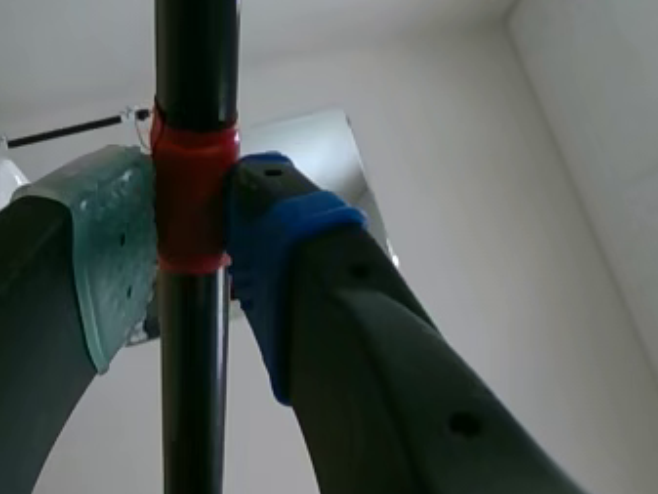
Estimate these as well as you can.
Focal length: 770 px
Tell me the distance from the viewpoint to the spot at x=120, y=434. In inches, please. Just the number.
95.2
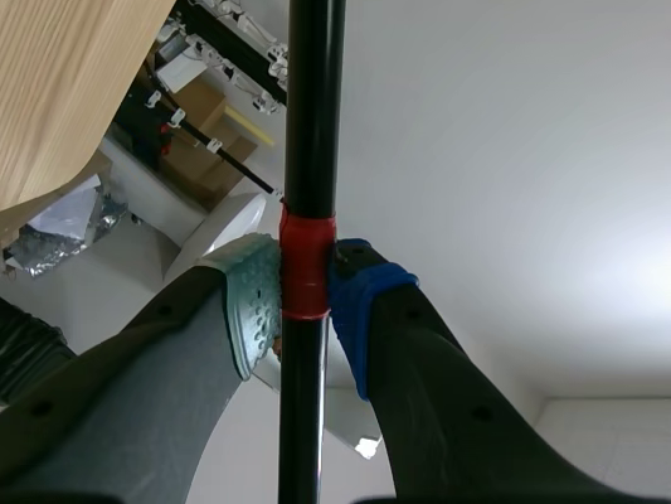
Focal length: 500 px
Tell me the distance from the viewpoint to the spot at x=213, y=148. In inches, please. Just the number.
63.1
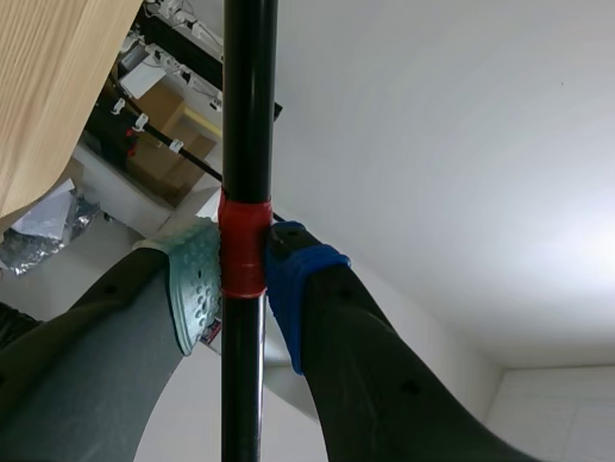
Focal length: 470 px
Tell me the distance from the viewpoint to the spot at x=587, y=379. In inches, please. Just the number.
83.6
